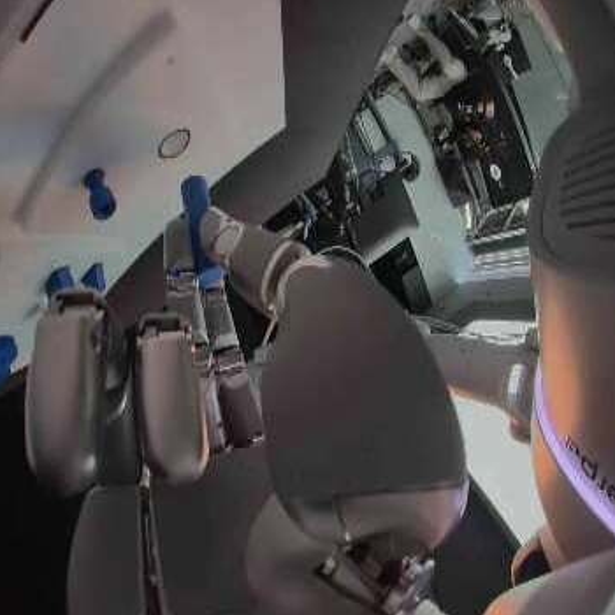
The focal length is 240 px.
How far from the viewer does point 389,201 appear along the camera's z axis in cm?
144.1

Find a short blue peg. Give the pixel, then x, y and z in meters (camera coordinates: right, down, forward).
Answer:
(99, 194), at (-0.099, -0.045, 0.079)

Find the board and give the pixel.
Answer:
[120,44]

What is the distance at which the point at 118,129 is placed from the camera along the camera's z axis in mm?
74

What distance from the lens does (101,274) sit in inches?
5.85

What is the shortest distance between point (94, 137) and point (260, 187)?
0.285 m

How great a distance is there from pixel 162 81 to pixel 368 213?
5.133ft

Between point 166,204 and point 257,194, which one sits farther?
point 257,194

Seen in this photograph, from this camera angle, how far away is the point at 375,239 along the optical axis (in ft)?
4.954

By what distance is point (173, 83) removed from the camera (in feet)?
0.265

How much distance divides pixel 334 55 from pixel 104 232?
0.706ft

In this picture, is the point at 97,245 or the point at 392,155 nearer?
the point at 97,245

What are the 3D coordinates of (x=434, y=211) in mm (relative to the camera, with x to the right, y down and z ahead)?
(1733, -1007, 2868)

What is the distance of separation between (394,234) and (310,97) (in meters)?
1.409

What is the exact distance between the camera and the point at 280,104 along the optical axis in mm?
171

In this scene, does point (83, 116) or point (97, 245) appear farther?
point (97, 245)

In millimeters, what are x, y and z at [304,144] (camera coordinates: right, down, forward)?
(1, -181, 300)

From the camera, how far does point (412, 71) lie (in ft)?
5.740

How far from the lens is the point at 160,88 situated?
0.254 feet
